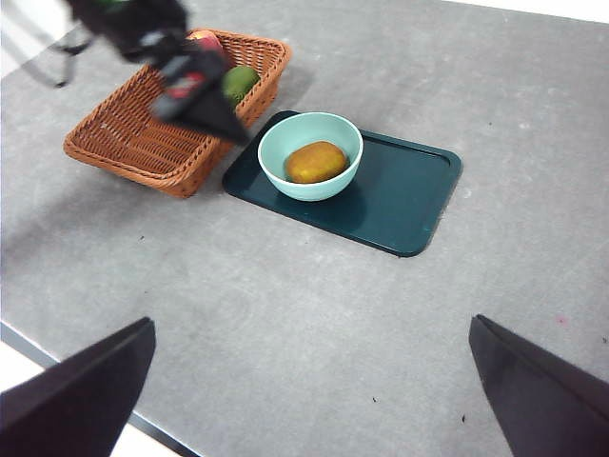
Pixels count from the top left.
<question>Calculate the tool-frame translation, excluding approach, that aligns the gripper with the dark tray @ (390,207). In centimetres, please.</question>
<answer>9.0 cm to the right; 8.5 cm down</answer>
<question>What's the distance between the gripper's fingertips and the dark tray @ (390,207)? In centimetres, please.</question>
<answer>~38.4 cm</answer>
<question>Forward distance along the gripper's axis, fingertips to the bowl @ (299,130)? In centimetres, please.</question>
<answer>~42.8 cm</answer>
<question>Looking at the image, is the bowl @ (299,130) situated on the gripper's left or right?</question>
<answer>left</answer>
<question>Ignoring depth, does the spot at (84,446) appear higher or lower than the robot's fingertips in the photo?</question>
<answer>lower</answer>
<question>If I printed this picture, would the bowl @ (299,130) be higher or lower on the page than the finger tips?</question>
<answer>higher</answer>
